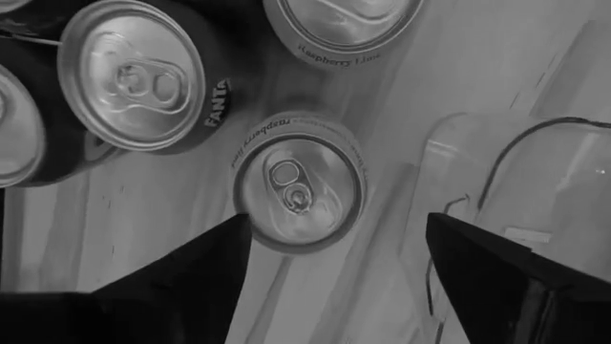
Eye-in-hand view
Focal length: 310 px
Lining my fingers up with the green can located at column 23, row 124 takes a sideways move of 12.1 centimetres left.
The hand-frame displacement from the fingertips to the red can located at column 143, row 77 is 7.1 centimetres left, 5.0 centimetres up and 2.2 centimetres forward.
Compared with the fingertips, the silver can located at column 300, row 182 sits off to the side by 1.3 centimetres left.
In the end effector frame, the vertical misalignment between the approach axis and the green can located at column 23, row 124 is 3.3 centimetres up.
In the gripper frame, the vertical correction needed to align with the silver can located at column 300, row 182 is 1.0 centimetres up.
